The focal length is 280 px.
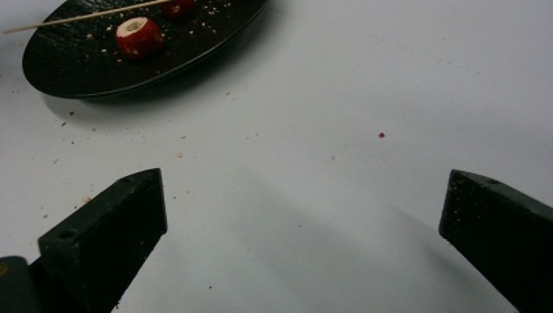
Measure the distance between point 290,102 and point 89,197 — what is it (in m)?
0.122

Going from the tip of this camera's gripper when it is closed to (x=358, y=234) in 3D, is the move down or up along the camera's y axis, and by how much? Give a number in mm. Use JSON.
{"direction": "down", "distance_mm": 25}

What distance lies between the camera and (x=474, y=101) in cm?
13.7

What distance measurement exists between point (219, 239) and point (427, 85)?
13.0cm

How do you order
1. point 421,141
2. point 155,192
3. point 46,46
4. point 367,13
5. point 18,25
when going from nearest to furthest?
point 155,192 → point 421,141 → point 367,13 → point 46,46 → point 18,25

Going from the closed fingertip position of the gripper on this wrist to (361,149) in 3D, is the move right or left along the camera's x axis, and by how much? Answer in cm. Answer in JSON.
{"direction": "right", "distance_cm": 3.2}

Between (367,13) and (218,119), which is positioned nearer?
(218,119)

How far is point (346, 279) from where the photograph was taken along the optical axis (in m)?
0.105

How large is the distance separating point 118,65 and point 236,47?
8.7cm

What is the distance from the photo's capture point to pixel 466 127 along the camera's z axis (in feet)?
0.426

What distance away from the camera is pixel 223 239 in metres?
0.124

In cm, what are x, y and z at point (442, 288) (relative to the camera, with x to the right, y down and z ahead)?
(5.7, 4.6, 9.7)

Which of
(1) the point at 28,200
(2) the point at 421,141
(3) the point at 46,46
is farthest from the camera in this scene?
(3) the point at 46,46

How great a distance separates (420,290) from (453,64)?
0.120 meters

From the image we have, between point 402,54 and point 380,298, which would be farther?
point 402,54

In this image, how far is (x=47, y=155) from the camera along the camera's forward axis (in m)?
0.181

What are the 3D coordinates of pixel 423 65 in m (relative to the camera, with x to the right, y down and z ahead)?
(0.082, -0.050, 0.157)

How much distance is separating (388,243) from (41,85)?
0.231m

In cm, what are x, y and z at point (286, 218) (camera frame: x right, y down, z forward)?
(0.5, 2.7, 12.3)

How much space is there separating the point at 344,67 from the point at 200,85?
94 mm

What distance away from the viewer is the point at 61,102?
8.33 inches

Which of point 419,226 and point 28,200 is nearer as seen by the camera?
point 419,226

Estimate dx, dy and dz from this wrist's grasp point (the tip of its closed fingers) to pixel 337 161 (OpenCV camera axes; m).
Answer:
(0.020, -0.004, 0.022)

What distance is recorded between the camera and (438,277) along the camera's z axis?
9.9cm

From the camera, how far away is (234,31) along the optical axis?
0.572 feet

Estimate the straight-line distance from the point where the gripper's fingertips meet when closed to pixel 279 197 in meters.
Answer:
0.023

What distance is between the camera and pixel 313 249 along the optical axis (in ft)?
0.372
